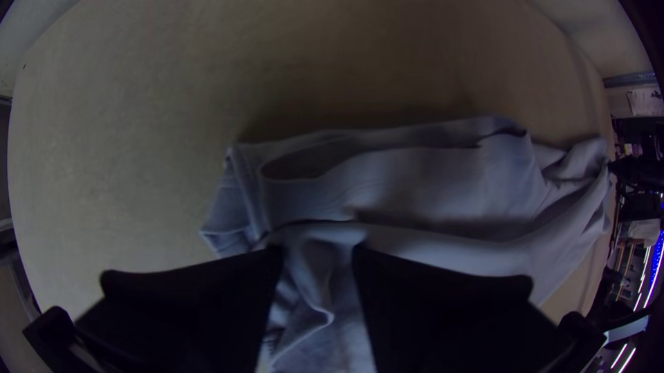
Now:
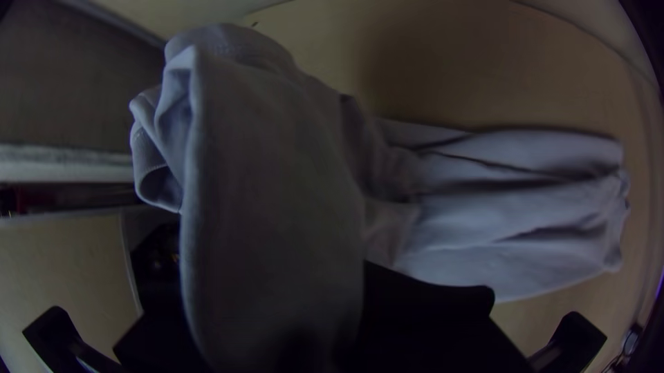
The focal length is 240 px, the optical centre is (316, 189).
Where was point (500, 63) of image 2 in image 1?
[300, 31]
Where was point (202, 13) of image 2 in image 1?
out of view
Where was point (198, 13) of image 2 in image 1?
out of view
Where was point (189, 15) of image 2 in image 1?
out of view
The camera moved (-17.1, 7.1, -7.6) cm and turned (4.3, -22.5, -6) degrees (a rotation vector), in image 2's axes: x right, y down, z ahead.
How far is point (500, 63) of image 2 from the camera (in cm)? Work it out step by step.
Same point in image 1: (300, 31)
Lens distortion: too large to triangulate
Depth ~ 18.8 cm
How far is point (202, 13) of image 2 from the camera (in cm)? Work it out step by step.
Same point in image 1: out of view, so can't triangulate
Depth ~ 26.6 cm
